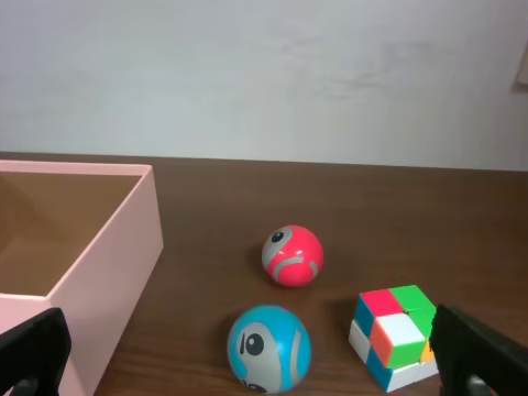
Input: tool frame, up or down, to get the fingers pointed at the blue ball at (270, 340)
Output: down
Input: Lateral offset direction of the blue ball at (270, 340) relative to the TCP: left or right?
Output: right
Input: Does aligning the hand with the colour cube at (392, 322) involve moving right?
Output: Yes.
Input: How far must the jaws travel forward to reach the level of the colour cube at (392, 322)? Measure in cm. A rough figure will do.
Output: 12
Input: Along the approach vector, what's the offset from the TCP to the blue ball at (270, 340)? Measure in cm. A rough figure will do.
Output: 10
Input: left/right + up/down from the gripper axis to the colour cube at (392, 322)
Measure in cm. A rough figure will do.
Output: right: 11, down: 12
